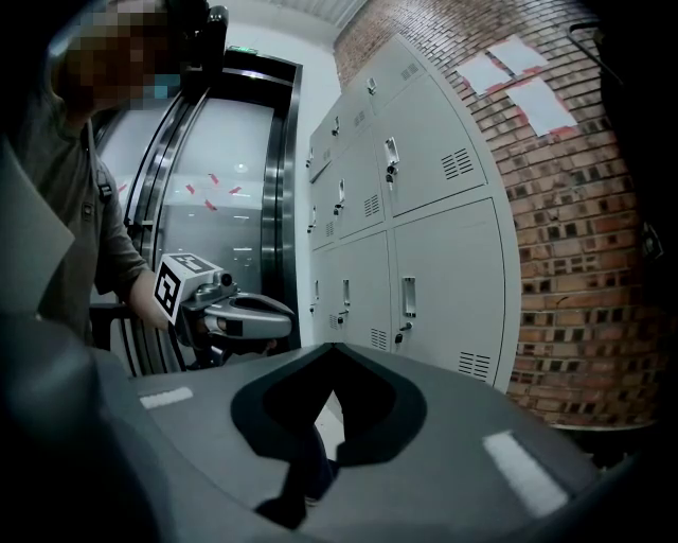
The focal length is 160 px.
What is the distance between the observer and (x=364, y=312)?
0.554 metres

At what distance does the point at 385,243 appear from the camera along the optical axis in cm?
47.9

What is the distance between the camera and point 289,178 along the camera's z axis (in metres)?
0.945

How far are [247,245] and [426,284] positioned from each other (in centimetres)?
105.1

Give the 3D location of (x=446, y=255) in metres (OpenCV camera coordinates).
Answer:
(0.243, -0.027, 0.321)

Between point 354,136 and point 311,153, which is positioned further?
point 311,153

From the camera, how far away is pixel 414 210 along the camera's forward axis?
0.387 meters

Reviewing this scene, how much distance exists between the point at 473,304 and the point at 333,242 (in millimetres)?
595

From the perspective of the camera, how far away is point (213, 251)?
871mm

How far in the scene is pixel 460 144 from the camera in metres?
0.261

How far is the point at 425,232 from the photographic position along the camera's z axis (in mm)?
366

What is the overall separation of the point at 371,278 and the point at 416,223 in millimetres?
231

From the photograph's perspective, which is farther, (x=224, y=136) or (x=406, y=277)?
(x=224, y=136)

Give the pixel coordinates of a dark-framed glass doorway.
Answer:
(228, 203)

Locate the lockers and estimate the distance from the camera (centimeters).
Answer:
[424, 234], 36.8 centimeters

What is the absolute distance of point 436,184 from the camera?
0.328m

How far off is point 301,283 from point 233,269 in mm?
469

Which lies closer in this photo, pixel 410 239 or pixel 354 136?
pixel 410 239

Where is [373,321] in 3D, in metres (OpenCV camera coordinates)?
(0.117, 0.184, 0.516)

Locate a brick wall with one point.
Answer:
(577,266)
